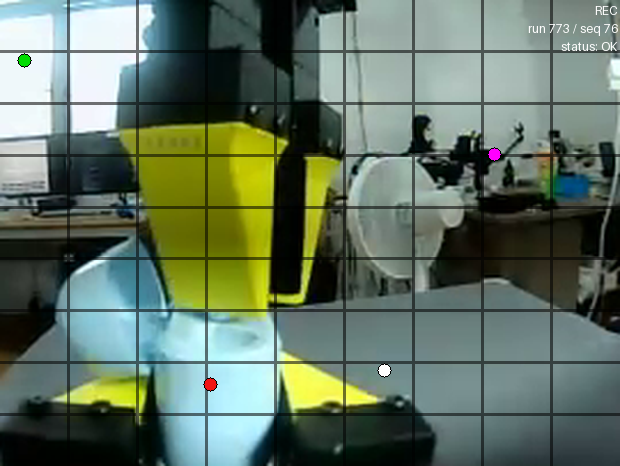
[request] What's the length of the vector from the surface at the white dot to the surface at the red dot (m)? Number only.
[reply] 0.41
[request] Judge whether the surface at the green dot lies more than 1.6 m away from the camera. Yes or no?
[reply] yes
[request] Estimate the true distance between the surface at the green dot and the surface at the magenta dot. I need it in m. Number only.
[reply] 2.79
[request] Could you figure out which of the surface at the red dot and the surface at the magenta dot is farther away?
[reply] surface at the magenta dot
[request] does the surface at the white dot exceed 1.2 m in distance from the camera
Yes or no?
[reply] no
